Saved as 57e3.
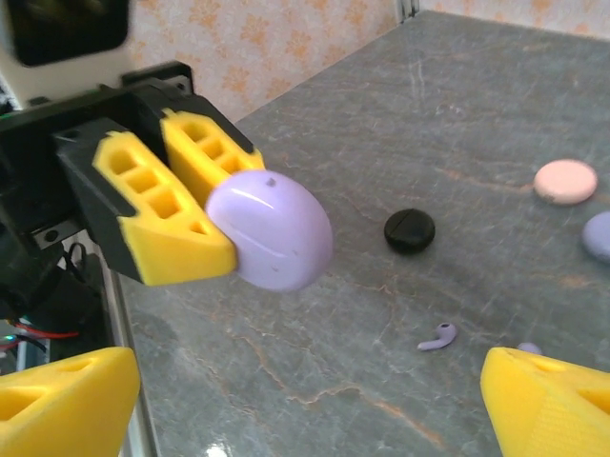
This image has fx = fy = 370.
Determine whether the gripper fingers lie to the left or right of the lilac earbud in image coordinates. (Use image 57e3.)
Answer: Left.
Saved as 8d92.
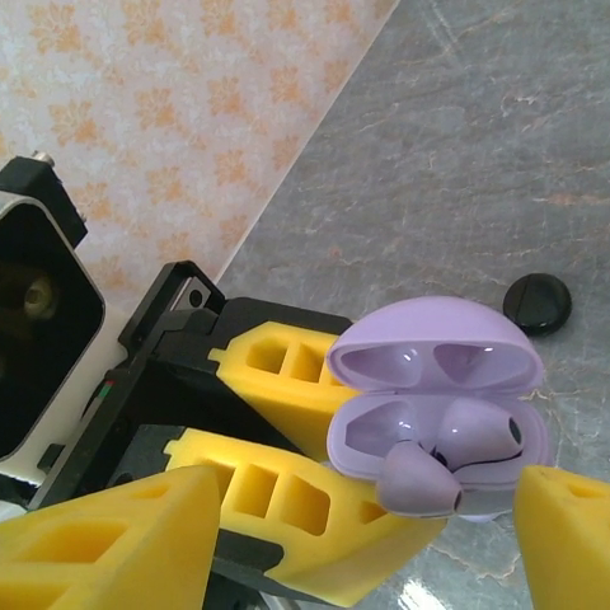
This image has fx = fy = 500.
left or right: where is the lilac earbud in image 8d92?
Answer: Right.
